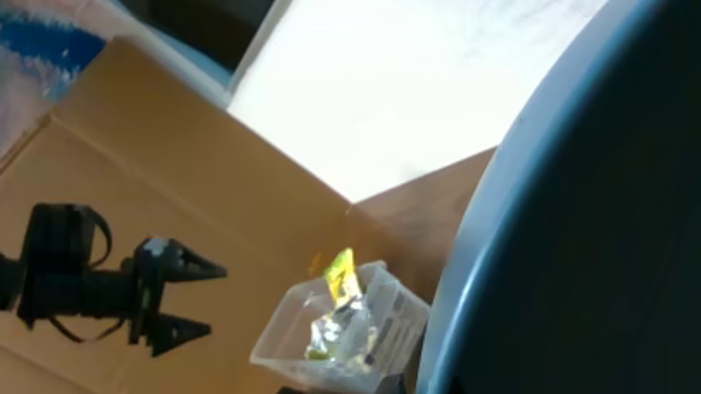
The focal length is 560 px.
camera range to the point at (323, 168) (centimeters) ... 123.4
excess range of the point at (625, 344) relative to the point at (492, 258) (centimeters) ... 4.3
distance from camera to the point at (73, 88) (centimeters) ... 114.3
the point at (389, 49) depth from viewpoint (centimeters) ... 77.2
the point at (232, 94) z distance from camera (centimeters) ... 119.2
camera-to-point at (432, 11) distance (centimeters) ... 66.5
